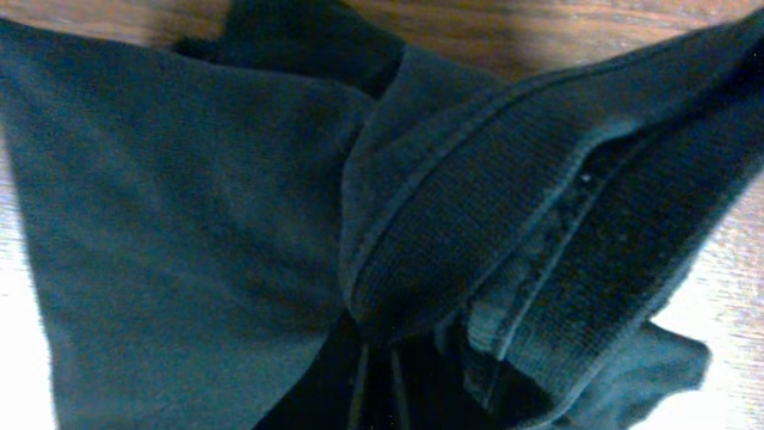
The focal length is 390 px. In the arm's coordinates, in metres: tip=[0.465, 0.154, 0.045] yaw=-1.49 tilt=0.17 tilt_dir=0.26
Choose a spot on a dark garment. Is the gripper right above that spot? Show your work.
Dark garment: at (293, 183)
Going straight down, the gripper lands at: (383, 270)
Error right in the image ≈ -0.031 m
Error up in the image ≈ 0.033 m
Image right, in the arm's axes = (cos(yaw), sin(yaw)) = (cos(-1.49), sin(-1.49)) = (0.081, -0.997)
Image up, in the arm's axes = (-sin(yaw), cos(yaw)) = (0.997, 0.081)
Move = error right × image right + error up × image up = -0.031 × (0.081, -0.997) + 0.033 × (0.997, 0.081) = (0.030, 0.034) m
New position = tip + move = (0.465, 0.154) + (0.030, 0.034) = (0.495, 0.188) m
Distance to move = √(0.030² + 0.034²) = 0.045 m
Lined up (within 0.02 m)? 0.045 ≥ 0.02, so no
